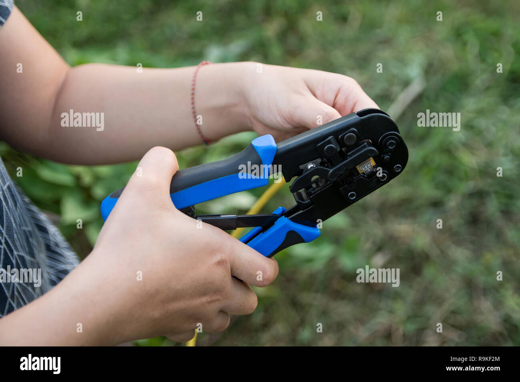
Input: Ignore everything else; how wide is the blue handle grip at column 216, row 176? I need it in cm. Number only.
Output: 2.0
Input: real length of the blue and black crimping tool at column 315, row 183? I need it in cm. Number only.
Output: 18.8
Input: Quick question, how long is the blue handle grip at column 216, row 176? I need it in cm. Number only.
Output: 10.7
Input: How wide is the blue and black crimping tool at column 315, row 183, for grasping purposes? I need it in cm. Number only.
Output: 6.3
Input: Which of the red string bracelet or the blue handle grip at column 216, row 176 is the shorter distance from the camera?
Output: blue handle grip
